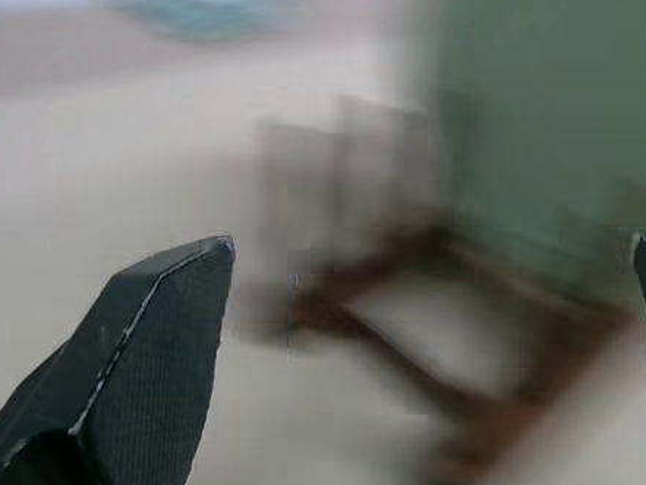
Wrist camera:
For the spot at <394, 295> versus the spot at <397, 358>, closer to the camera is the spot at <397, 358>.
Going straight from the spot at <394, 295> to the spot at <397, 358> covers 0.043 meters.
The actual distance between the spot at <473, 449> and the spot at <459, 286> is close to 0.100 meters.
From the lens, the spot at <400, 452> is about 0.206 meters away.
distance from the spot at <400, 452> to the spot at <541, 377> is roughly 0.060 meters
